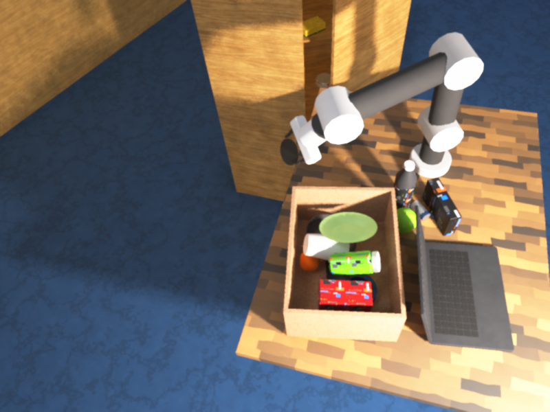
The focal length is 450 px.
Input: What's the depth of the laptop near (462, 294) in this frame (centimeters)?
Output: Around 129 cm
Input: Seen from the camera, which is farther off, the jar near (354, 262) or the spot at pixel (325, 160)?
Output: The spot at pixel (325, 160)
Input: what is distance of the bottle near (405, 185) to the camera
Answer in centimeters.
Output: Around 137 cm
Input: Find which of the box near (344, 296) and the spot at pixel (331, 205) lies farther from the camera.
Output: The spot at pixel (331, 205)
